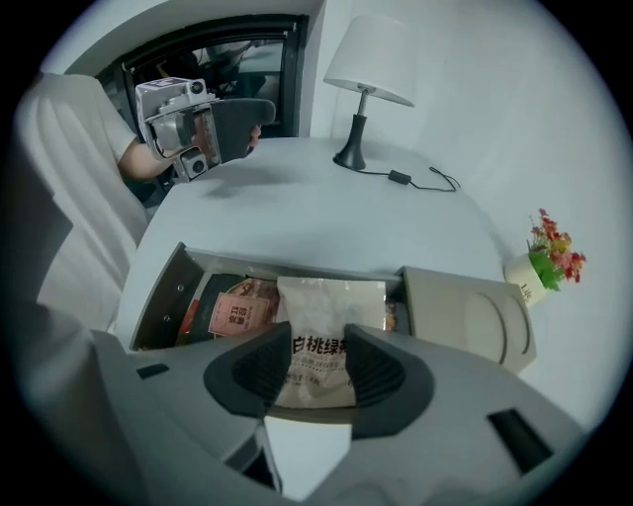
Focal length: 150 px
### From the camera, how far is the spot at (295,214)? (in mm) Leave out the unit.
235

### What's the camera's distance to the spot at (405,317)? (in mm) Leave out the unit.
101

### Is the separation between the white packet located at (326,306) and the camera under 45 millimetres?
No.

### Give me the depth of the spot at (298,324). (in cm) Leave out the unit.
10.2

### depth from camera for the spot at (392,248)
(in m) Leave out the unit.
0.215

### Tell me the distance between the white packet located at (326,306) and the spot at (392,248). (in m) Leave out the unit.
0.159

